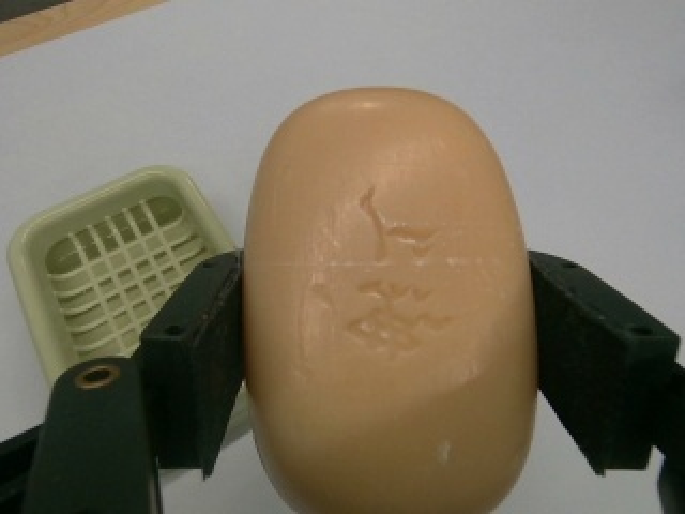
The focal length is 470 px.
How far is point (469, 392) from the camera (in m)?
0.074
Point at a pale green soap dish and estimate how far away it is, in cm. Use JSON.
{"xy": [105, 251], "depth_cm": 21.6}
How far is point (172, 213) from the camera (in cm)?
22.7
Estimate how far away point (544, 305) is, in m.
0.085
